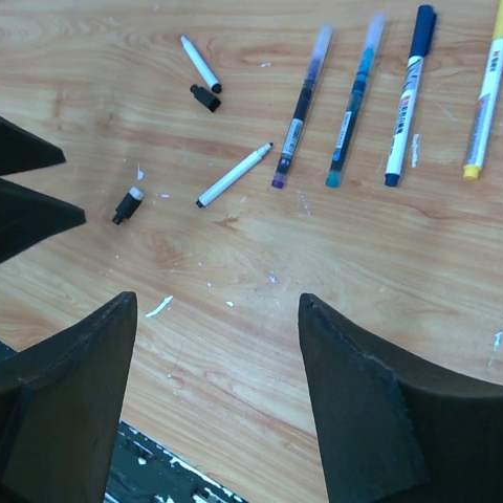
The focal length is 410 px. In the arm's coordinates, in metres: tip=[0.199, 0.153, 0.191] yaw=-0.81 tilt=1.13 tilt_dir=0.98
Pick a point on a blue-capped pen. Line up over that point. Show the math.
Blue-capped pen: pixel (427, 18)
Where the gripper would land: (314, 320)
Offset right in the picture ~ 0.100 m
Offset up in the picture ~ 0.221 m
Picture right, in the arm's axes = (cos(yaw), sin(yaw)) = (cos(-0.81), sin(-0.81)) = (0.689, -0.724)
Picture up, in the arm's axes = (-sin(yaw), cos(yaw)) = (0.724, 0.689)
Move = offset right * picture right + offset up * picture up = 0.100 * (0.689, -0.724) + 0.221 * (0.724, 0.689) = (0.229, 0.080) m
New position = tip + move = (0.199, 0.153) + (0.229, 0.080) = (0.428, 0.233) m
Distance to move = sqrt(0.229**2 + 0.080**2) = 0.243 m
Already lined up (within 0.02 m)? 0.243 >= 0.02, so no
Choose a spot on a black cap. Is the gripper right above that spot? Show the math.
Black cap: pixel (200, 93)
Where the gripper would land: (314, 320)
Offset right in the picture ~ -0.093 m
Offset up in the picture ~ 0.211 m
Picture right, in the arm's axes = (cos(yaw), sin(yaw)) = (cos(-0.81), sin(-0.81)) = (0.689, -0.724)
Picture up, in the arm's axes = (-sin(yaw), cos(yaw)) = (0.724, 0.689)
Move = offset right * picture right + offset up * picture up = -0.093 * (0.689, -0.724) + 0.211 * (0.724, 0.689) = (0.089, 0.213) m
New position = tip + move = (0.199, 0.153) + (0.089, 0.213) = (0.288, 0.366) m
Distance to move = sqrt(0.089**2 + 0.213**2) = 0.231 m
Lined up (within 0.02 m)? 0.231 >= 0.02, so no
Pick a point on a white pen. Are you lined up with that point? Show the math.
White pen: pixel (255, 157)
Where the gripper would land: (314, 320)
Offset right in the picture ~ -0.042 m
Offset up in the picture ~ 0.138 m
Picture right, in the arm's axes = (cos(yaw), sin(yaw)) = (cos(-0.81), sin(-0.81)) = (0.689, -0.724)
Picture up, in the arm's axes = (-sin(yaw), cos(yaw)) = (0.724, 0.689)
Move = offset right * picture right + offset up * picture up = -0.042 * (0.689, -0.724) + 0.138 * (0.724, 0.689) = (0.071, 0.125) m
New position = tip + move = (0.199, 0.153) + (0.071, 0.125) = (0.270, 0.278) m
Distance to move = sqrt(0.071**2 + 0.125**2) = 0.144 m
Lined up (within 0.02 m)? 0.144 >= 0.02, so no
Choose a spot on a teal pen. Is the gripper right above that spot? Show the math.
Teal pen: pixel (375, 28)
Where the gripper would land: (314, 320)
Offset right in the picture ~ 0.064 m
Offset up in the picture ~ 0.224 m
Picture right, in the arm's axes = (cos(yaw), sin(yaw)) = (cos(-0.81), sin(-0.81)) = (0.689, -0.724)
Picture up, in the arm's axes = (-sin(yaw), cos(yaw)) = (0.724, 0.689)
Move = offset right * picture right + offset up * picture up = 0.064 * (0.689, -0.724) + 0.224 * (0.724, 0.689) = (0.206, 0.108) m
New position = tip + move = (0.199, 0.153) + (0.206, 0.108) = (0.405, 0.261) m
Distance to move = sqrt(0.206**2 + 0.108**2) = 0.233 m
Lined up (within 0.02 m)? 0.233 >= 0.02, so no
